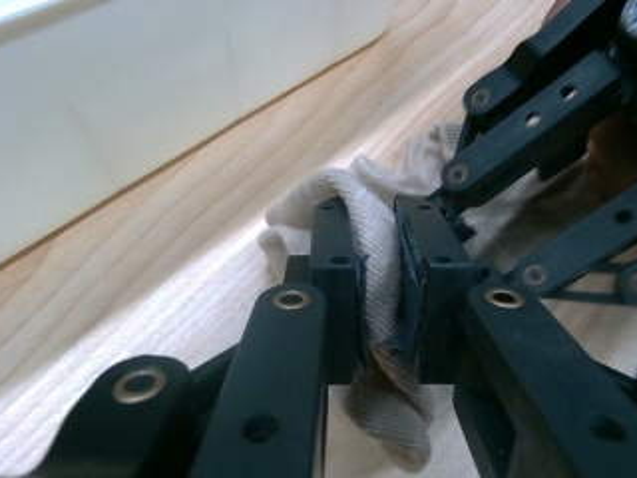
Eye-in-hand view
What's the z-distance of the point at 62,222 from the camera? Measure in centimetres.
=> Around 15.9 cm.
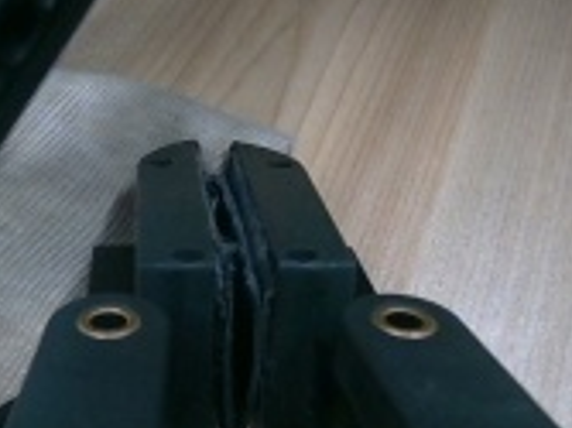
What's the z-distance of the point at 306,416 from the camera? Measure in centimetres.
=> Around 7.4 cm.
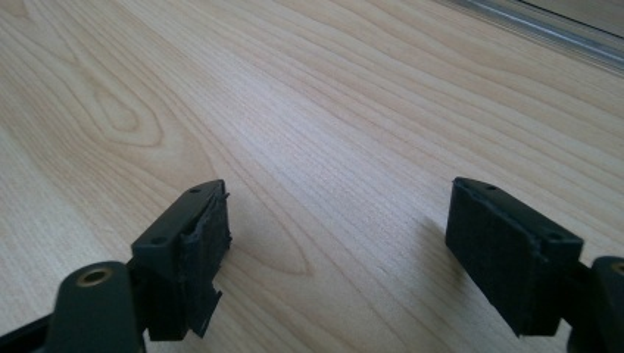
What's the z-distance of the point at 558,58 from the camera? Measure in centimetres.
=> Around 14.7 cm.
